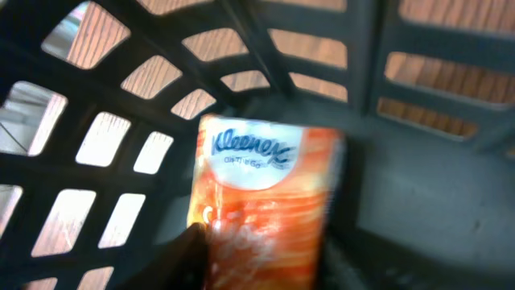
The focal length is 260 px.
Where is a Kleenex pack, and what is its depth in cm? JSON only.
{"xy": [261, 210], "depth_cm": 8.1}
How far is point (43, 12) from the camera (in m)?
0.062
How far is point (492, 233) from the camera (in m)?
0.086
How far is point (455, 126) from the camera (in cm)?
9.5
